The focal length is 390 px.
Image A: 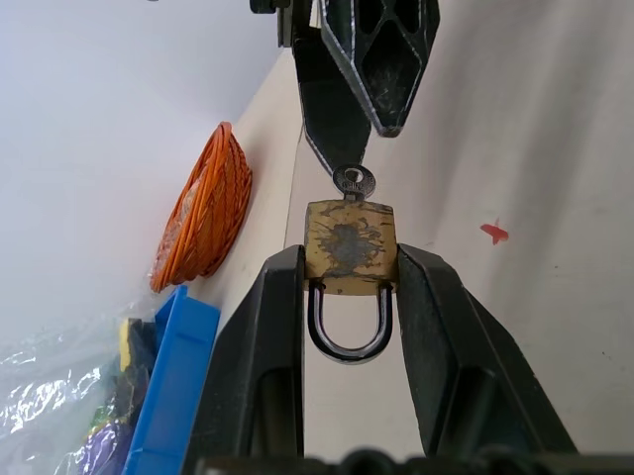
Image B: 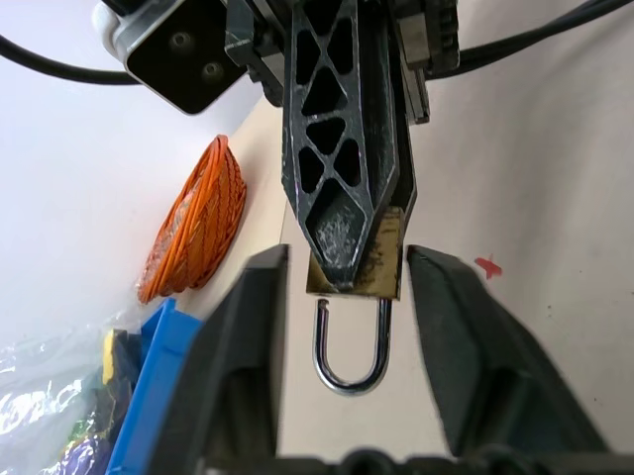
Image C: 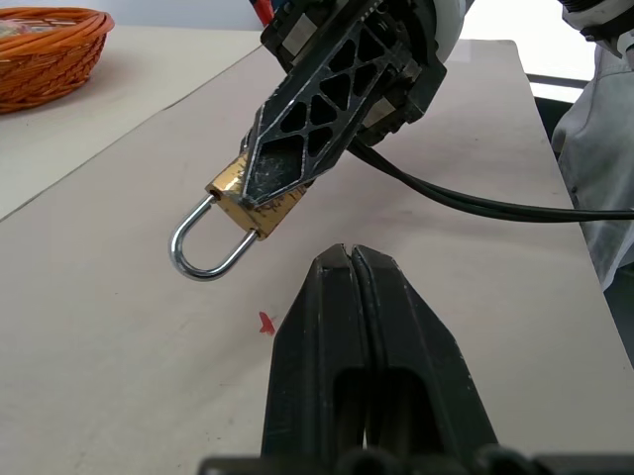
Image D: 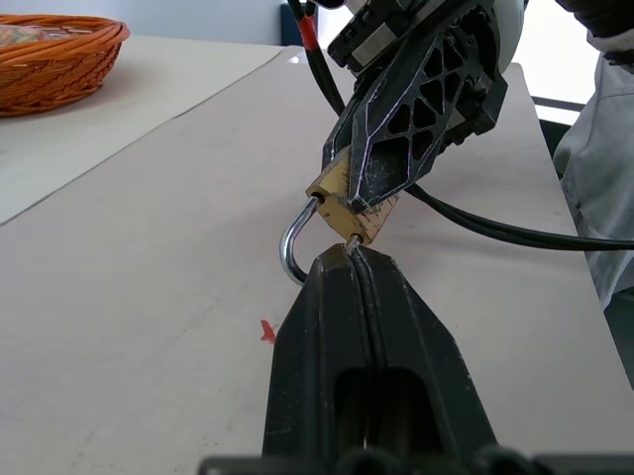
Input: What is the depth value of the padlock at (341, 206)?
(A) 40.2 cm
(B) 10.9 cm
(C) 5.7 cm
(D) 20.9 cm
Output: (B) 10.9 cm
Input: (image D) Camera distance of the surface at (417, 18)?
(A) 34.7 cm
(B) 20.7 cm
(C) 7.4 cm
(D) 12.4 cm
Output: (D) 12.4 cm
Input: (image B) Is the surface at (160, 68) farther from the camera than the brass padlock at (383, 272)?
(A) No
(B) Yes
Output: (B) Yes
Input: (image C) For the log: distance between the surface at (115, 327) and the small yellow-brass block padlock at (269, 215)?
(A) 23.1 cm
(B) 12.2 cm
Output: (B) 12.2 cm
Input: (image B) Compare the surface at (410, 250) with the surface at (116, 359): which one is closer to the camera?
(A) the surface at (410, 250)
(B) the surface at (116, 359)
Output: (A) the surface at (410, 250)
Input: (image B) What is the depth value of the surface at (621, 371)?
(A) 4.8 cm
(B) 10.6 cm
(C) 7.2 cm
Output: (B) 10.6 cm
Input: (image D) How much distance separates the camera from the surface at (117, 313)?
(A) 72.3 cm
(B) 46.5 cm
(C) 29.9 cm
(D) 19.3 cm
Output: (D) 19.3 cm
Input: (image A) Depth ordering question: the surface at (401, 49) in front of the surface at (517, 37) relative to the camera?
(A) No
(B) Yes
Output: (B) Yes
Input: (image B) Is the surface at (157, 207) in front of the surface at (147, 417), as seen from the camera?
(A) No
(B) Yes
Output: (A) No
